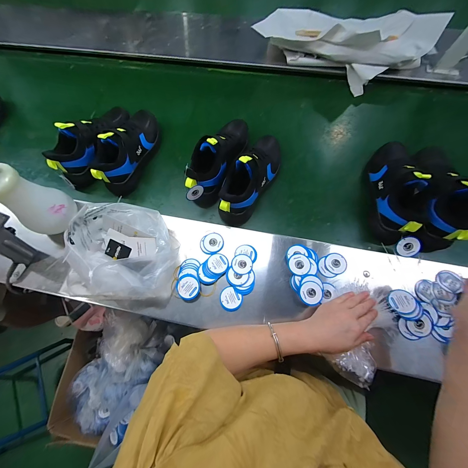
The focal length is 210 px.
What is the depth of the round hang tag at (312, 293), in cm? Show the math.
Edges: (311, 280), (311, 306)
Actual size parallel to the image plane ≈ 5.5 cm
Size in pixels = 306 − 280 = 26 px
Distance = focal length × actual size ÷ size in pixels = 210 × 5.5 ÷ 26 = 44.4 cm
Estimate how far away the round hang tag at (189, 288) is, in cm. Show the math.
Edges: (187, 274), (187, 301)
Actual size parallel to the image plane ≈ 6.1 cm
Size in pixels = 301 − 274 = 27 px
Distance = focal length × actual size ÷ size in pixels = 210 × 6.1 ÷ 27 = 47.4 cm
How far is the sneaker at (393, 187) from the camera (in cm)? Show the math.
Edges: (393, 141), (392, 244)
Actual size parallel to the image plane ≈ 24.0 cm
Size in pixels = √((393 − 392)² + (244 − 141)²) = 103 px
Distance = focal length × actual size ÷ size in pixels = 210 × 24.0 ÷ 103 = 48.9 cm
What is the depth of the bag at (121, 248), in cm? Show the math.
Edges: (66, 254), (179, 254)
Actual size parallel to the image plane ≈ 25.2 cm
Size in pixels = 179 − 66 = 113 px
Distance = focal length × actual size ÷ size in pixels = 210 × 25.2 ÷ 113 = 46.8 cm
